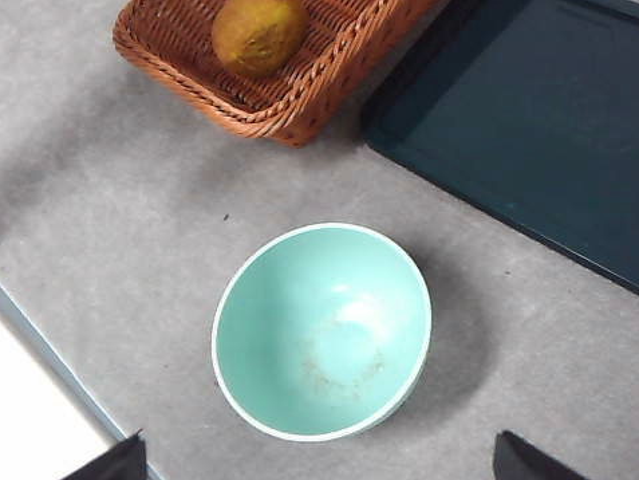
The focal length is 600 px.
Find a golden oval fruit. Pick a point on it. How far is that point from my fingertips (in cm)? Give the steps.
Where the fingertips would meet: pixel (324, 453), depth ≈ 12.3 cm
Golden oval fruit: pixel (260, 28), depth ≈ 39.9 cm
Ahead = object depth - fingertip depth = 39.9 - 12.3 = 27.6 cm
Right of the fingertips ≈ -4.0 cm
Down from the fingertips ≈ -21.3 cm
Distance = sqrt(ahead^2 + right^2 + down^2) = sqrt(27.6^2 + (-4.0)^2 + (-21.3)^2) = 35.1 cm
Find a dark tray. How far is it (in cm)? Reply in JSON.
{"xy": [578, 148], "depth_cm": 35.5}
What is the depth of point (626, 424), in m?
0.30
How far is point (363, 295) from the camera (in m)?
0.36
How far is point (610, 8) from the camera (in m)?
0.38
